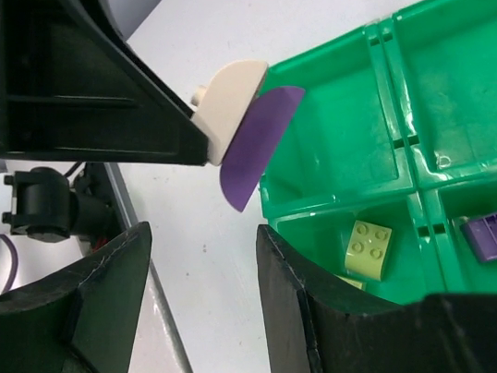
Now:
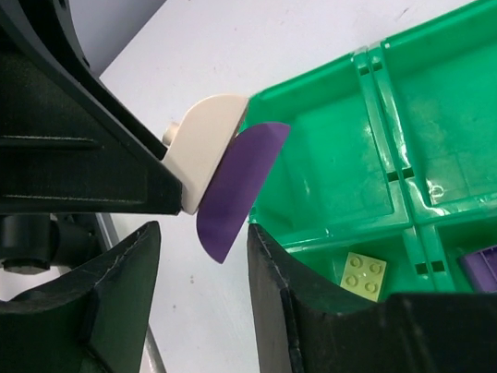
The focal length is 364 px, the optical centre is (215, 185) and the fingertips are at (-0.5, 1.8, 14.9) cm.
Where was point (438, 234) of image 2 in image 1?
[440, 198]
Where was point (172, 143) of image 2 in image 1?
[200, 103]
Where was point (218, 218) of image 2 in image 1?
[239, 171]
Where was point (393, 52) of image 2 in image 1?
[405, 24]
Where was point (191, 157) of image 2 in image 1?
[217, 115]
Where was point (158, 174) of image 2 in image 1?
[188, 129]
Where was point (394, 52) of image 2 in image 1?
[406, 24]
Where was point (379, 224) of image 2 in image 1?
[384, 189]
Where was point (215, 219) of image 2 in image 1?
[237, 172]
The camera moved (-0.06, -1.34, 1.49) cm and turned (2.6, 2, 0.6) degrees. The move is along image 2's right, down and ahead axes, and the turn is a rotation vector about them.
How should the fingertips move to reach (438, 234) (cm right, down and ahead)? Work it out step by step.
In image 1: (440, 198)
Lens distortion: small
With the camera's turn undone = (440, 198) rotated by (-2.6, -2, -0.6) degrees = (424, 212)
Disparity in y = 212 - 234 = -22 px
Pixels from centre = 212 - 185 = 27 px
Depth = (focal length × move down - pixels from centre × move ahead) / disparity = (364 × (-1.34) - 27 × 1.49) / (-22) = (-487.76 - 40.23) / (-22) = -527.99 / (-22) = 24.0 cm
Right of the camera ≈ 14.9 cm
Down from the camera ≈ 3.2 cm
From the fingertips = (right, down, depth) - fingertips = (14.9, 3.2, 24.0) - (-0.5, 1.8, 14.9) = (15.4, 1.4, 9.1) cm
Would closing now pinch that exact spot? no
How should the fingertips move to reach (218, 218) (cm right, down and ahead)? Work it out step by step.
In image 1: (239, 171)
Lens distortion: small
With the camera's turn undone = (239, 171) rotated by (-2.6, -2, -0.6) degrees = (226, 187)
Disparity in y = 187 - 218 = -31 px
Pixels from centre = 187 - 185 = 2 px
Depth = (focal length × move down - pixels from centre × move ahead) / disparity = (364 × (-1.34) - 2 × 1.49) / (-31) = (-487.76 - 2.98) / (-31) = -490.74 / (-31) = 15.8 cm
Right of the camera = (x - centre x) × depth / focal length = (218 - 215) × 15.8 / 364 = 0.1 cm
Down from the camera = (y - centre y) × depth / focal length = (218 - 185) × 15.8 / 364 = 1.4 cm
From the fingertips = (right, down, depth) - fingertips = (0.1, 1.4, 15.8) - (-0.5, 1.8, 14.9) = (0.6, -0.4, 0.9) cm
Would closing now pinch that exact spot? maybe
